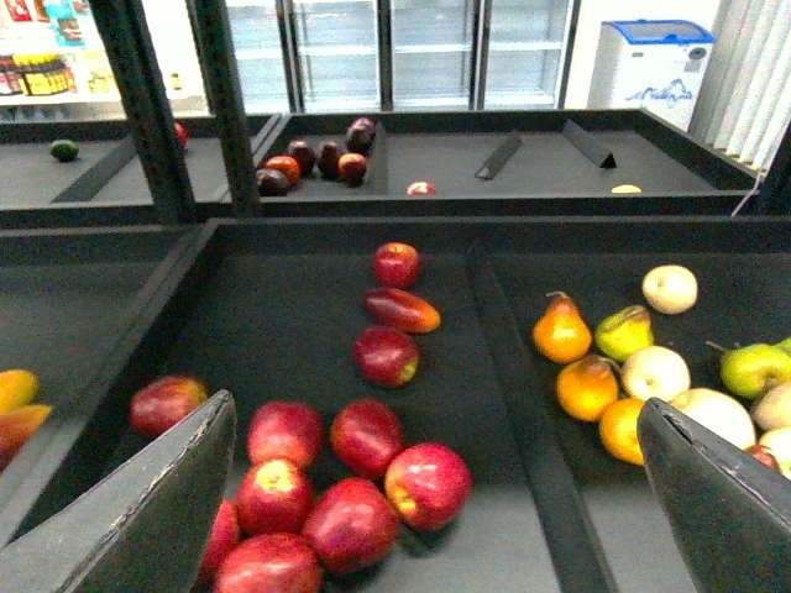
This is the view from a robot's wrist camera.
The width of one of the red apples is 83 mm.
